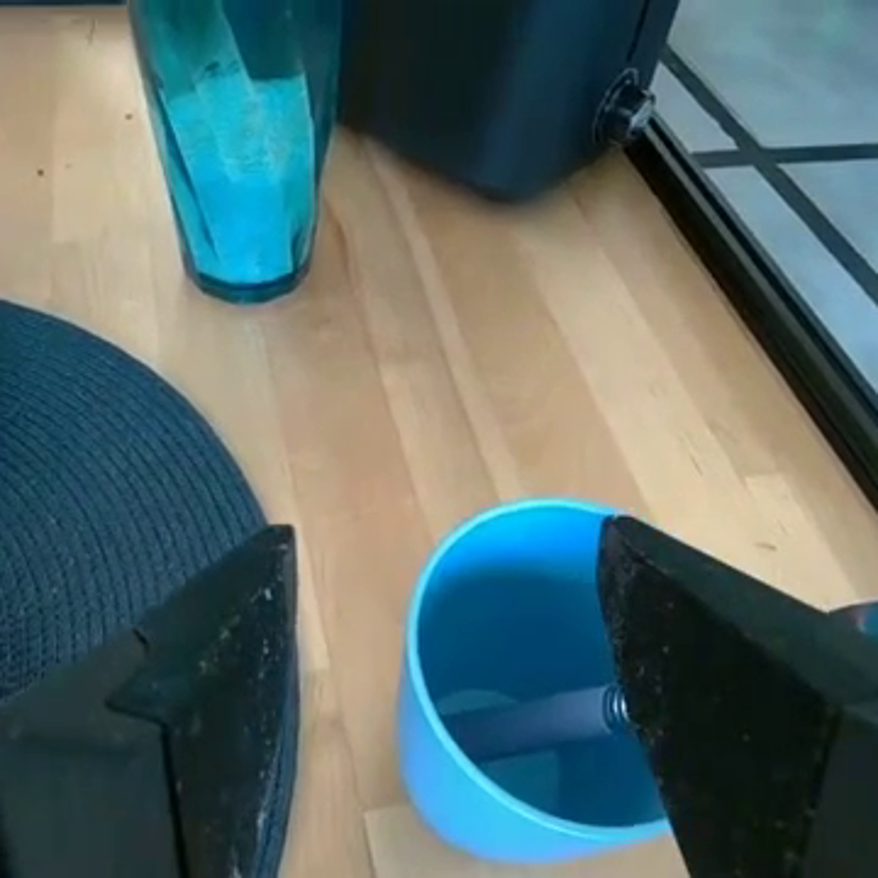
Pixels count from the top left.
I want to know the distance between the gripper fingertips and the cup at [535, 659]. Answer: ~149 mm
